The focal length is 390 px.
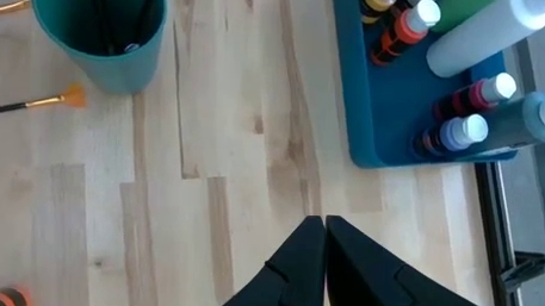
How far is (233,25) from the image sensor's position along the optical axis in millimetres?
435

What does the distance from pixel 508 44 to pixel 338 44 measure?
18.2cm

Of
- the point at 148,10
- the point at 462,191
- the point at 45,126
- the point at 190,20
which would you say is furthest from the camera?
the point at 462,191

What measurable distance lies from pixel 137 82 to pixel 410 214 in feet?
1.07

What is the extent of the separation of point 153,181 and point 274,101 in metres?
0.15

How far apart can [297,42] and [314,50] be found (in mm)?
22

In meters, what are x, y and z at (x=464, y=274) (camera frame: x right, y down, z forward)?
(0.232, 0.147, 0.448)

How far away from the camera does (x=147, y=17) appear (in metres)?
0.31

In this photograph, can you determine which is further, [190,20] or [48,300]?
[190,20]

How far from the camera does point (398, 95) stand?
0.47 m

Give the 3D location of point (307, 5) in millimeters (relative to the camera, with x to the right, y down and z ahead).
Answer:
(41, -174, 463)

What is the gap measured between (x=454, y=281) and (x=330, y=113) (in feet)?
0.82

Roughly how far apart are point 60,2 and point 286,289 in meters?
0.32

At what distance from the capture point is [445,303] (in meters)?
0.06

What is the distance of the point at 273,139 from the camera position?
1.386 ft

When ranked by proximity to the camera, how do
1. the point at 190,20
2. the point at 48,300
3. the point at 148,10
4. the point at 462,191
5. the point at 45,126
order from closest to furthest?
the point at 148,10 → the point at 48,300 → the point at 45,126 → the point at 190,20 → the point at 462,191

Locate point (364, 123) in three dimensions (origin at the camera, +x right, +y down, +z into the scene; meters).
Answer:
(0.093, -0.030, 0.390)

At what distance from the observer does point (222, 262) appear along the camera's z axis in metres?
0.39

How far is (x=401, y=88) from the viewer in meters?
0.47

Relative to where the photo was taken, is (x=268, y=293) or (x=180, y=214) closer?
(x=268, y=293)

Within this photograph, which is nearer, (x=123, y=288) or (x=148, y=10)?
(x=148, y=10)

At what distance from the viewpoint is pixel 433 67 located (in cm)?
48.0

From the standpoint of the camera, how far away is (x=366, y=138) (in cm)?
38.9
